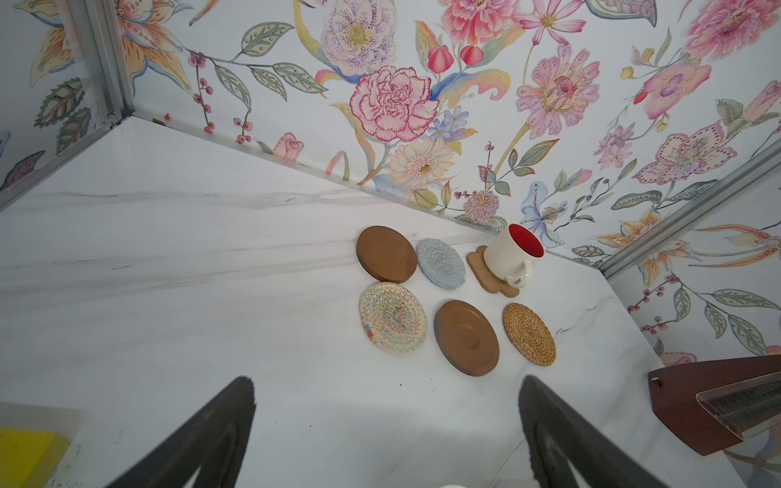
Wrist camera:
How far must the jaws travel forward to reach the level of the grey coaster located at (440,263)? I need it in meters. Roughly 0.367 meters.
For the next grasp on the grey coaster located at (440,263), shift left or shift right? Right.
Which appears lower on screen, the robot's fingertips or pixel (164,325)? The robot's fingertips.
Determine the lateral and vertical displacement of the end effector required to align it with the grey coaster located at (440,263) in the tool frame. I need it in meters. Right: 0.099 meters / down: 0.179 meters.
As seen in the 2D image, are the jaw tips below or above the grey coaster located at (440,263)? Below.
